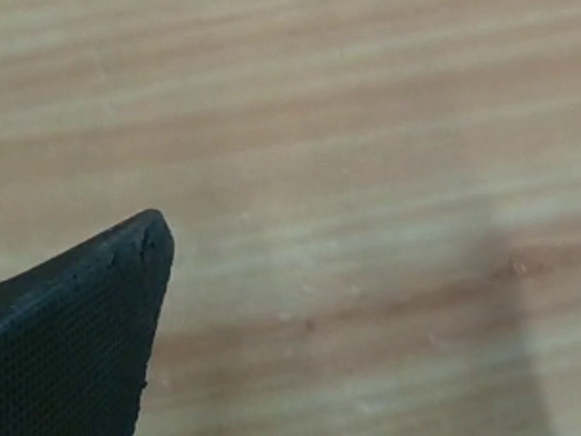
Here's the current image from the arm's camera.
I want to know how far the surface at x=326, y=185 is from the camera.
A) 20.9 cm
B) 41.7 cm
A
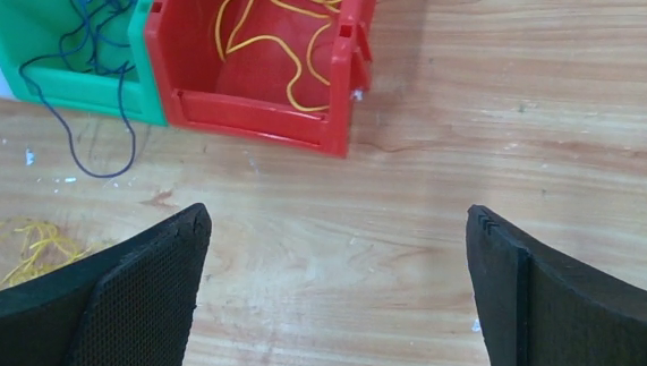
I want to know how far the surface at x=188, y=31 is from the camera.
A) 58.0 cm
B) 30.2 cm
B
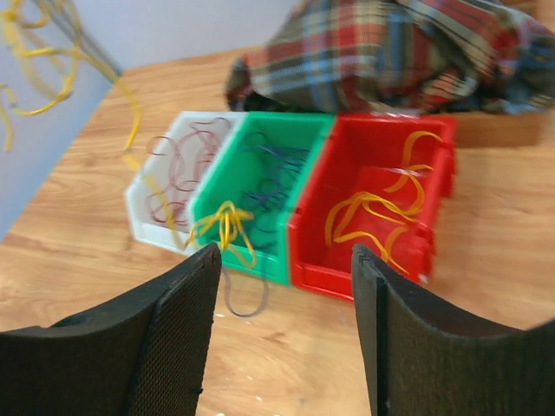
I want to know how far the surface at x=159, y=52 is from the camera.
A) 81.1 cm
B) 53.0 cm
A
